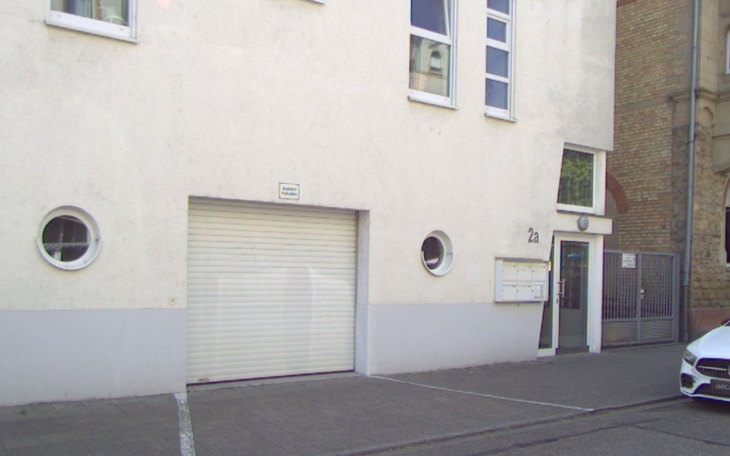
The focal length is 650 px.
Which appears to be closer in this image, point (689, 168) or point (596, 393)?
point (596, 393)

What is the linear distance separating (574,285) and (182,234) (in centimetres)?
819

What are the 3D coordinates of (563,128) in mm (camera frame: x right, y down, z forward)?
(3539, -1703, 11989)

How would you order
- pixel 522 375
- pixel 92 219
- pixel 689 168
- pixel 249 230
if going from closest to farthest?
pixel 92 219 < pixel 249 230 < pixel 522 375 < pixel 689 168

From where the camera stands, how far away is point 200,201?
8.22 meters

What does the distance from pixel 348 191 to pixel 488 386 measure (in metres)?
3.18

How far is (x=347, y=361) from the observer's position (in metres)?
9.47

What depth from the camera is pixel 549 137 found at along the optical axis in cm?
1182

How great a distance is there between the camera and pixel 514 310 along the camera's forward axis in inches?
439

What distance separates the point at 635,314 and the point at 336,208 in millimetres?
7767

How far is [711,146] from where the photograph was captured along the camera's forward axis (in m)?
15.2

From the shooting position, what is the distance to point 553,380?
30.3 ft

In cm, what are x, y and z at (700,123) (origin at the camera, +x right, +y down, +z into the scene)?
(746, -222, 1506)

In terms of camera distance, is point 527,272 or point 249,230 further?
point 527,272

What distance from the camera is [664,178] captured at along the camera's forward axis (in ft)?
49.9

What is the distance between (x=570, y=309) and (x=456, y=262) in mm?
3764

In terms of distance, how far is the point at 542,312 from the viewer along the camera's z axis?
44.1 feet

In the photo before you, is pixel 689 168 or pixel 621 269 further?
pixel 621 269

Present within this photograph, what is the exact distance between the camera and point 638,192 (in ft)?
51.4

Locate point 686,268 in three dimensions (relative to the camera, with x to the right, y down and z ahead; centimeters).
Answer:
(706, 88, 1466)

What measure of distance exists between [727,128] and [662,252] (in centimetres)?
292

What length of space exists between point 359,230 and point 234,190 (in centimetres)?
209

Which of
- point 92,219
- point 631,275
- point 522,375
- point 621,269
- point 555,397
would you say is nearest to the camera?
point 92,219
